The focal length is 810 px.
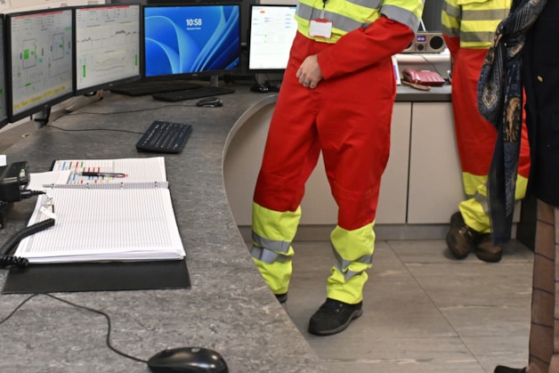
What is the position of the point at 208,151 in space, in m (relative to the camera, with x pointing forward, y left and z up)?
(2.34, 0.21, 0.10)

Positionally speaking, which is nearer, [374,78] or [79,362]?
[79,362]

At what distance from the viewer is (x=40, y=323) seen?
3.94 ft

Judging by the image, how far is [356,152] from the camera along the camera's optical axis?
8.29 ft

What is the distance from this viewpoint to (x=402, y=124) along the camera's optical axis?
3.52m

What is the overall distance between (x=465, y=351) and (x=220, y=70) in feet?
5.08

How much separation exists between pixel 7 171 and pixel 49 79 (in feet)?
3.07

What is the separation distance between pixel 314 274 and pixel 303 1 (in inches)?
46.4

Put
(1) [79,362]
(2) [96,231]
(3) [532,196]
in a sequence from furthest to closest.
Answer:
1. (3) [532,196]
2. (2) [96,231]
3. (1) [79,362]

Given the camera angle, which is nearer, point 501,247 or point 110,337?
point 110,337

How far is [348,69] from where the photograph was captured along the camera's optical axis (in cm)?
242

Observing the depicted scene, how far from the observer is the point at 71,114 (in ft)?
9.47

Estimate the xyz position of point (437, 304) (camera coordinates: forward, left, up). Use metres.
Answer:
(3.03, -0.57, -0.42)

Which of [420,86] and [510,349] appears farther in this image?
[420,86]

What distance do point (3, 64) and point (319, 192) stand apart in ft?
5.68

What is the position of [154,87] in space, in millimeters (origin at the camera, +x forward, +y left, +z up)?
(3388, 528, 417)

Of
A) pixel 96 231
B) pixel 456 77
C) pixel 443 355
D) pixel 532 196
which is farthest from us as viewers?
pixel 456 77

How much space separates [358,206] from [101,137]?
84 centimetres

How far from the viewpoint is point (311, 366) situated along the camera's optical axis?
111 cm

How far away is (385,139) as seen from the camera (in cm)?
259

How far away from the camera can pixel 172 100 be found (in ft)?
10.4

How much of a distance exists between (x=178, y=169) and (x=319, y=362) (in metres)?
1.09

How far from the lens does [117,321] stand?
3.98 feet
